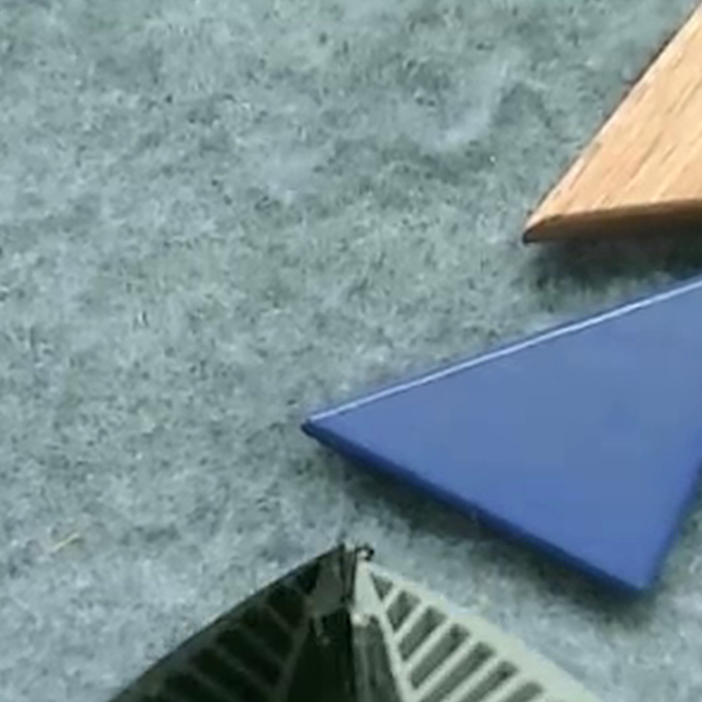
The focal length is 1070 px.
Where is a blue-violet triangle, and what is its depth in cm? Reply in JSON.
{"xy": [591, 427], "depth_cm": 13.0}
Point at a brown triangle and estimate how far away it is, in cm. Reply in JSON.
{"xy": [698, 115], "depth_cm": 13.2}
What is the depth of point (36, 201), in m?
0.150
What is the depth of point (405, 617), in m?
0.116
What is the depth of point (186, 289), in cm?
14.6
